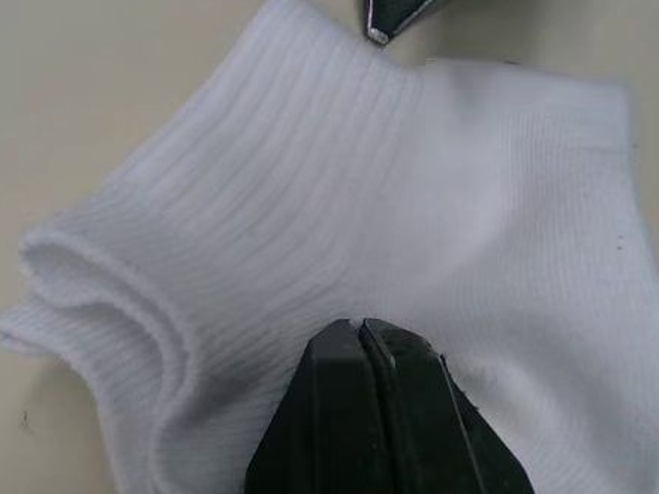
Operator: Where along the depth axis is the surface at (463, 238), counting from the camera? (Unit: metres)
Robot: The surface at (463, 238) sits about 0.105 m away.
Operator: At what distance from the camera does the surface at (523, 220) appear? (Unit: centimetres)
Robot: It's 10.6 cm away.
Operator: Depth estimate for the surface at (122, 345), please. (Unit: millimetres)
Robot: Close to 84 mm.
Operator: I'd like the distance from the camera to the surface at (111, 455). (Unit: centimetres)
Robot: 7.9 cm.
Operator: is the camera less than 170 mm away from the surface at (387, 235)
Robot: yes
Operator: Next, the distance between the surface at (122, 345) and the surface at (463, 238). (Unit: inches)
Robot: Somewhere around 2.4 in.
